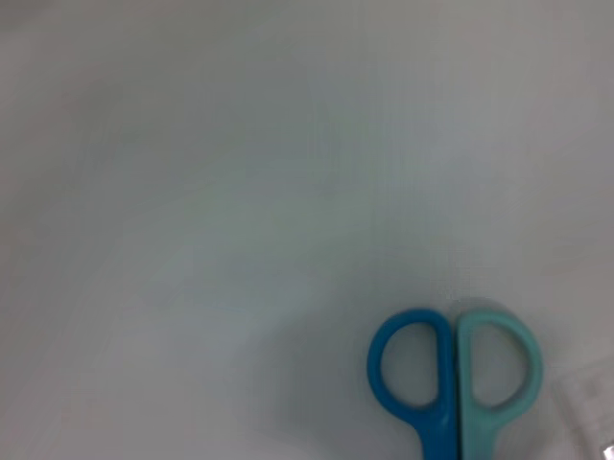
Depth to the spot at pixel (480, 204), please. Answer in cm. It's 18.7 cm away.
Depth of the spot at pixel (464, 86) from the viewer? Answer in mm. About 191 mm.
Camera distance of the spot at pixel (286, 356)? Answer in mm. It's 186 mm away.
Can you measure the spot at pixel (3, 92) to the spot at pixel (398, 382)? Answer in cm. Roughly 16.3 cm.
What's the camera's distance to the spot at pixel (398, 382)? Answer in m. About 0.184 m from the camera.
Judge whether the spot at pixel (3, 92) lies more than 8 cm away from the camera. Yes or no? Yes
